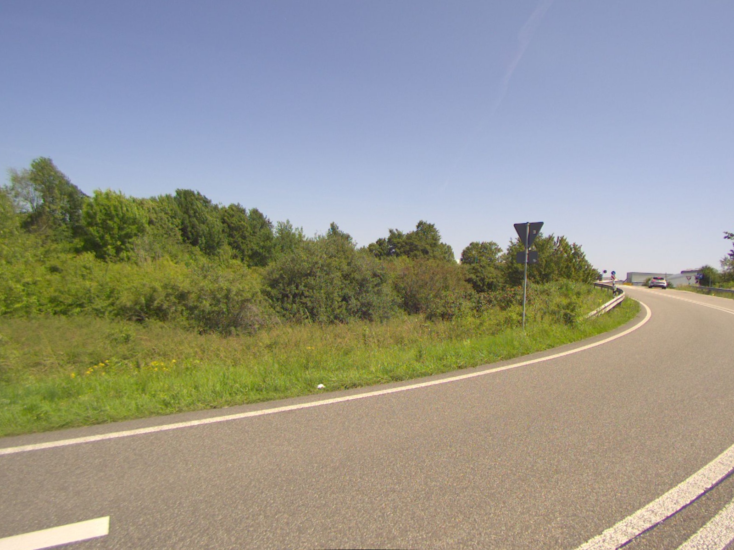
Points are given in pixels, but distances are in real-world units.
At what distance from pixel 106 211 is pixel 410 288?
41141mm

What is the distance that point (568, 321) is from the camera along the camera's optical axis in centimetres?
1305

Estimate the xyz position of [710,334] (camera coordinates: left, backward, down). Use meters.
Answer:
(-9.68, -12.72, 1.60)

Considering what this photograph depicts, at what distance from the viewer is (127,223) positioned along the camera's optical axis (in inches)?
2092

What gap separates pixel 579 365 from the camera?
8.26 m

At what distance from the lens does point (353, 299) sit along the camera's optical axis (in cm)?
2171

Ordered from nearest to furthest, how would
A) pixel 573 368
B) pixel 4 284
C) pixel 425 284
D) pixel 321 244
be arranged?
pixel 573 368 → pixel 4 284 → pixel 321 244 → pixel 425 284

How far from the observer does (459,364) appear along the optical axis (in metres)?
8.23

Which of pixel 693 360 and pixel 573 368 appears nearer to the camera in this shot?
pixel 573 368

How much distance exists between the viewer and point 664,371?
765 cm

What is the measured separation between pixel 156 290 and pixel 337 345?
12.7 m

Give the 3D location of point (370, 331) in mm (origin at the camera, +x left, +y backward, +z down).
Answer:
(-98, -11380, 1365)

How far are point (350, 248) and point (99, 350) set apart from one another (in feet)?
57.8

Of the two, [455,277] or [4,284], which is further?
[455,277]

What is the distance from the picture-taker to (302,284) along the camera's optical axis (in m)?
20.3

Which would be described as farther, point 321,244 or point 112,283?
point 321,244

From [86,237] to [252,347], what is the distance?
180 feet

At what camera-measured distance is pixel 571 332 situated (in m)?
12.0

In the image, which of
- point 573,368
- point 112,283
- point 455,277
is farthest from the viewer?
point 455,277

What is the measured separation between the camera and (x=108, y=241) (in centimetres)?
5216

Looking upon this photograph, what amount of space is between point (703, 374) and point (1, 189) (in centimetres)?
2963

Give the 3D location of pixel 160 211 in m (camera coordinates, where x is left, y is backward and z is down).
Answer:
(34.85, -76.27, -10.22)

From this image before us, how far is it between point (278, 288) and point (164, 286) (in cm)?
532
